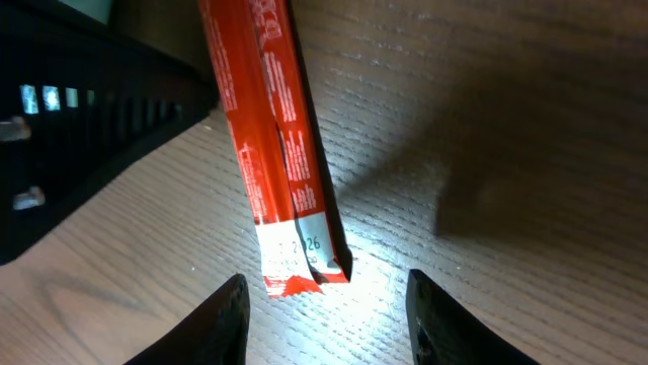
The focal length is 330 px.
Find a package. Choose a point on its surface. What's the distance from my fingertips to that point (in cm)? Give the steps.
Where the fingertips would meet: pixel (320, 301), depth ≈ 9.5 cm
Package: pixel (248, 31), depth ≈ 10.6 cm
Ahead = object depth - fingertip depth = 10.6 - 9.5 = 1.1 cm
Right of the fingertips ≈ -2.3 cm
Down from the fingertips ≈ -8.3 cm
Distance = √(ahead² + right² + down²) = √(1.1² + (-2.3)² + (-8.3)²) = 8.7 cm
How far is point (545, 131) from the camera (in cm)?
9.0
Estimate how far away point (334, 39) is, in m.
0.105
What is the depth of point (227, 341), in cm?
7.7
